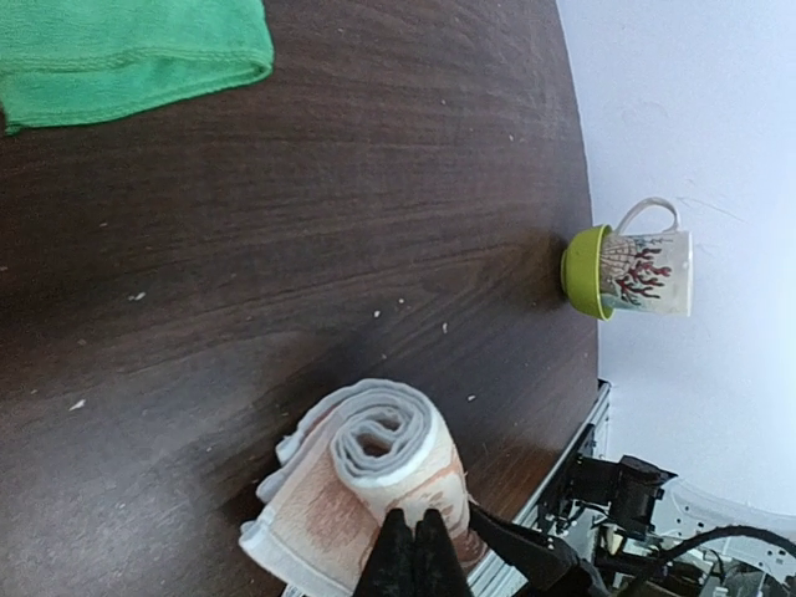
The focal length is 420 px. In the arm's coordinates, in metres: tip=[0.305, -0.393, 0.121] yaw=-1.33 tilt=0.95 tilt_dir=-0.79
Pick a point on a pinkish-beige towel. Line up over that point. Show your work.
Pinkish-beige towel: at (371, 425)
Where the gripper would land: (218, 433)
Offset right in the image ≈ 0.050 m
Offset up in the image ≈ 0.005 m
Image right, in the arm's axes = (cos(yaw), sin(yaw)) = (cos(-1.33), sin(-1.33)) = (0.238, -0.971)
Image up, in the arm's axes = (-sin(yaw), cos(yaw)) = (0.971, 0.238)
Move = offset right × image right + offset up × image up = 0.050 × (0.238, -0.971) + 0.005 × (0.971, 0.238) = (0.017, -0.047) m
New position = tip + move = (0.305, -0.393) + (0.017, -0.047) = (0.322, -0.440) m
Distance to move = √(0.017² + (-0.047)²) = 0.050 m
Lined up before moving (within 0.02 m)? 0.050 ≥ 0.02, so no
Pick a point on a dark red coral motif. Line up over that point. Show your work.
Dark red coral motif: at (639, 280)
Where the gripper would land: (218, 433)
Offset right in the image ≈ 0.375 m
Offset up in the image ≈ 0.087 m
Image right, in the arm's axes = (cos(yaw), sin(yaw)) = (cos(-1.33), sin(-1.33)) = (0.238, -0.971)
Image up, in the arm's axes = (-sin(yaw), cos(yaw)) = (0.971, 0.238)
Move = offset right × image right + offset up × image up = 0.375 × (0.238, -0.971) + 0.087 × (0.971, 0.238) = (0.174, -0.343) m
New position = tip + move = (0.305, -0.393) + (0.174, -0.343) = (0.479, -0.736) m
Distance to move = √(0.174² + (-0.343)²) = 0.385 m
Lined up before moving (within 0.02 m)? 0.385 ≥ 0.02, so no
